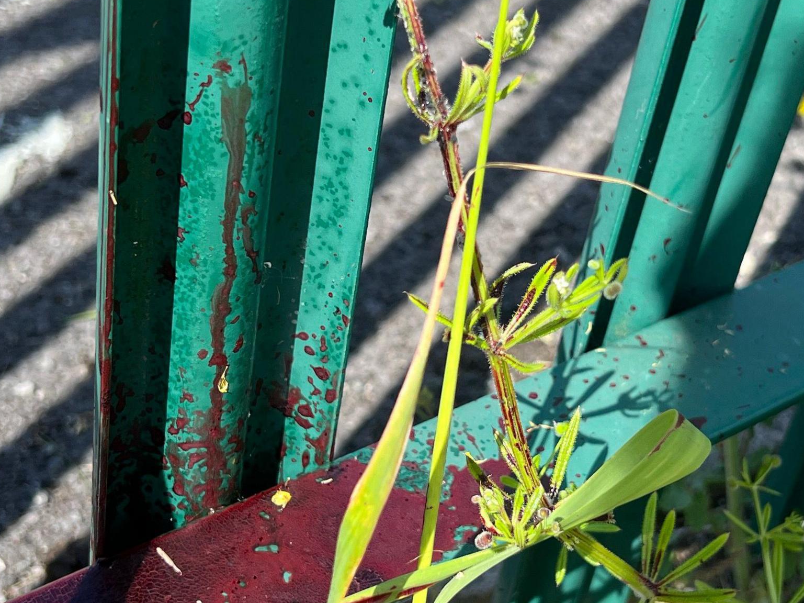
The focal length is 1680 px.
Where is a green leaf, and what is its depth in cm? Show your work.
Position in the image: (637, 469)
Edge pixels: (554, 521), (699, 431)
Span in pixels = √((699 − 554)² + (521 − 431)²) = 171 px
Real span ≈ 4.1 cm
Depth = focal length × real span / span in pixels = 1680 × 4.1 / 171 = 40.3 cm
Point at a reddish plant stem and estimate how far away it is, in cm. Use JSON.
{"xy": [424, 64], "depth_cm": 37.0}
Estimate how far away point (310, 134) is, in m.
0.436
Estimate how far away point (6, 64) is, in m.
0.868
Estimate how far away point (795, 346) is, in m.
0.590
